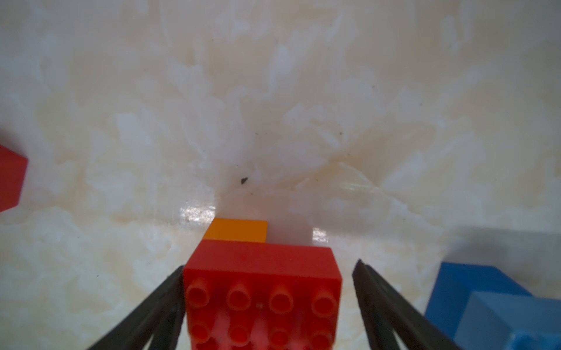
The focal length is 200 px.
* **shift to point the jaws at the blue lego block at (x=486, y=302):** Right: 101 millimeters, down: 8 millimeters.
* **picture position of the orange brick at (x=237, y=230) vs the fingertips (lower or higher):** Higher.
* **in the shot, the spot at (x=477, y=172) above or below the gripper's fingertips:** Above.
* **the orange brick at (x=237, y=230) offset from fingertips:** Left: 21 millimeters, up: 14 millimeters, forward: 17 millimeters.
